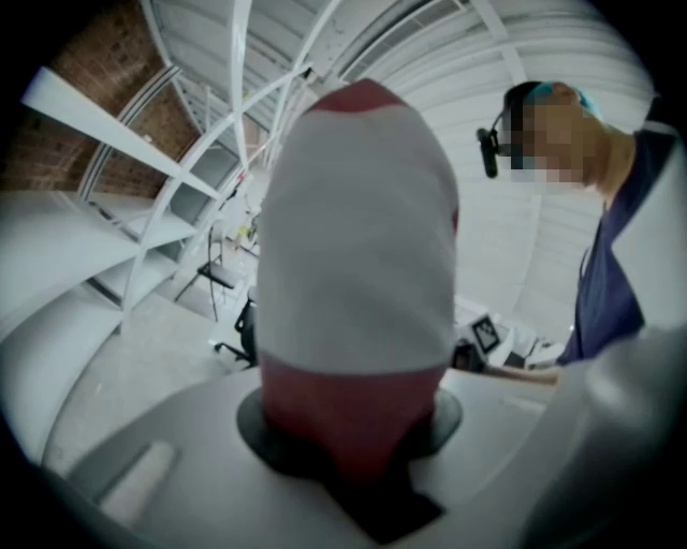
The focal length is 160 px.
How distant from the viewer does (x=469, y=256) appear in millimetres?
2733

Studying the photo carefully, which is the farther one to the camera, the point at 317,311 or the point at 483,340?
the point at 483,340

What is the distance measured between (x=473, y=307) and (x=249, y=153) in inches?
215.25

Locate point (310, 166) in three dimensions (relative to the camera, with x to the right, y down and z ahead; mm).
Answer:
(-13, -43, 56)

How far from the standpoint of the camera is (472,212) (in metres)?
1.892

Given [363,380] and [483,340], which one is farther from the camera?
[483,340]

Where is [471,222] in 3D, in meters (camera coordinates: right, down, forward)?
(1.957, -0.802, 2.050)

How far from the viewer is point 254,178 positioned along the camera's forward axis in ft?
13.551

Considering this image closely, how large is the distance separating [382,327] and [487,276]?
4.002 metres

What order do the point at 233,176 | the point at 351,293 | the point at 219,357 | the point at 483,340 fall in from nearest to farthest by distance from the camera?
1. the point at 351,293
2. the point at 483,340
3. the point at 219,357
4. the point at 233,176

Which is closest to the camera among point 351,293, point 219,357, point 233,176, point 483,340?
point 351,293

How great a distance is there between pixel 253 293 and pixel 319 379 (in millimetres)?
1083

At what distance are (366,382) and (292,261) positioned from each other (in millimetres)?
53

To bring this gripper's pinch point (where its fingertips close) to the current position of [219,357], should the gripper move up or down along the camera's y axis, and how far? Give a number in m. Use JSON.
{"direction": "down", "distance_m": 0.581}

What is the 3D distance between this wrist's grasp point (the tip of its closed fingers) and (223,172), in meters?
2.046

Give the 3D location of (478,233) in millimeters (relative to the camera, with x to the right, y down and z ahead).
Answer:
(2138, -662, 2115)

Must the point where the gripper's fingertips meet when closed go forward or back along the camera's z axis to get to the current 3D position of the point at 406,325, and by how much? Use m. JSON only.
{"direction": "back", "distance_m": 0.056}

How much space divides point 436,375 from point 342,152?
9.9cm

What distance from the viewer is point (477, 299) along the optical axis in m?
3.848

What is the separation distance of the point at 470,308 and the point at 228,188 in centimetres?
549.5

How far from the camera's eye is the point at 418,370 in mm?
56

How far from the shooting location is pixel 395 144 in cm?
5.6

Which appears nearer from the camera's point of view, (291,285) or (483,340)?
(291,285)

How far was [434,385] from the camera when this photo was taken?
0.055 m

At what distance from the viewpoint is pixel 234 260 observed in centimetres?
325.7

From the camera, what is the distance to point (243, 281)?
2.602 m

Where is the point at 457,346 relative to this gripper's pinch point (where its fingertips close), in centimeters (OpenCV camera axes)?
(16.2, 5.6, 9.3)
